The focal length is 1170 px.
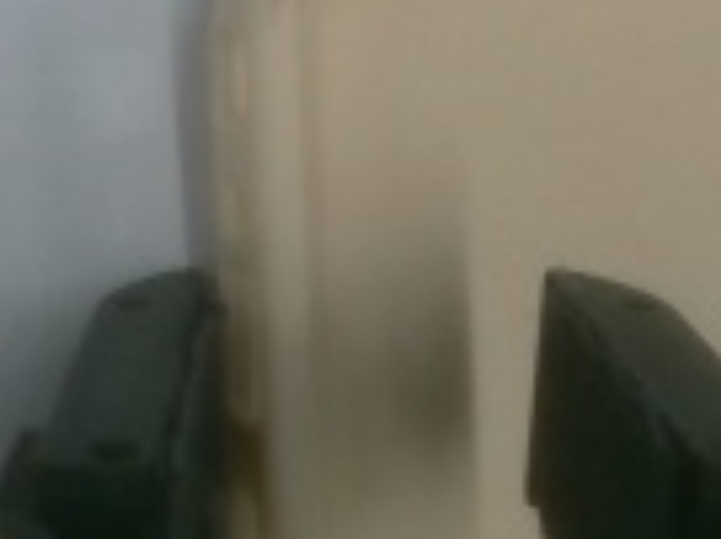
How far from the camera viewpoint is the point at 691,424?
0.07 meters

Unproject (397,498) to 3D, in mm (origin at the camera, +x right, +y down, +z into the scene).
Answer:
(4, 23, 118)

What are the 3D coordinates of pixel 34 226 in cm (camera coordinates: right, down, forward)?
(-2.9, -0.4, 10.0)

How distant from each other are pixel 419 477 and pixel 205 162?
39 millimetres

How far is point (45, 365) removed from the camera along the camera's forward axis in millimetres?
102

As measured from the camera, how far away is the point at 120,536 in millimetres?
66

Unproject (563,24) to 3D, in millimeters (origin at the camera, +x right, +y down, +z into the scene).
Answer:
(20, -24, 116)

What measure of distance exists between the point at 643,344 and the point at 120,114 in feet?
0.16

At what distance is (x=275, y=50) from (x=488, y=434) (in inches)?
1.80

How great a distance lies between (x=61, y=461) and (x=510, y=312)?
0.205ft

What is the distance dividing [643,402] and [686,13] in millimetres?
59

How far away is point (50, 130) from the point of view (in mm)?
99

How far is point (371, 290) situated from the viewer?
11.3 cm

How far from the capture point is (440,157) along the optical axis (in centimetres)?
11.3

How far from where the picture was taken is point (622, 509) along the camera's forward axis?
3.07 inches

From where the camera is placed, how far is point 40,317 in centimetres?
10.2

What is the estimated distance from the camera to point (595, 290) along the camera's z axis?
0.09 meters
